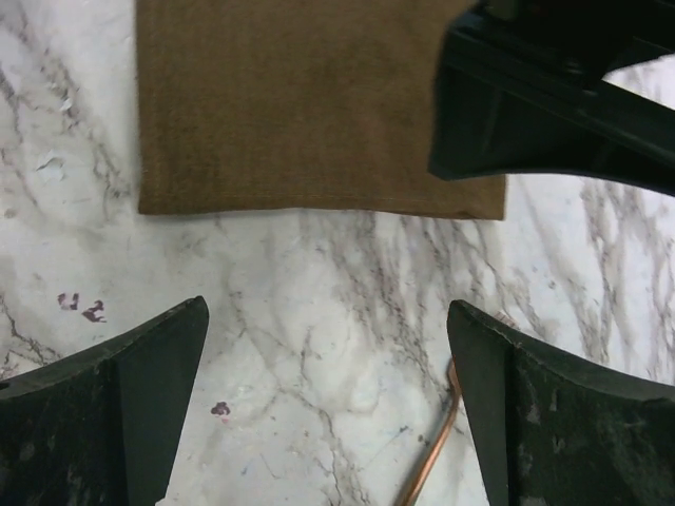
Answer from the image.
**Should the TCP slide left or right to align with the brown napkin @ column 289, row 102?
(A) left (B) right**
A

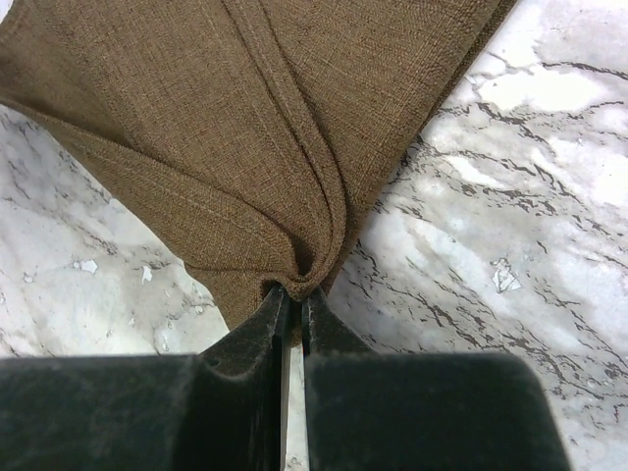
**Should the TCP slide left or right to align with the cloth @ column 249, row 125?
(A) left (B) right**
A

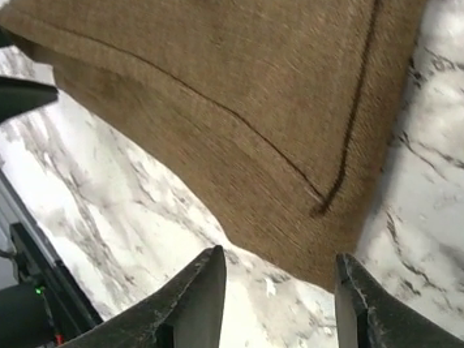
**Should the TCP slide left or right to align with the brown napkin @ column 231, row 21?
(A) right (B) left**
B

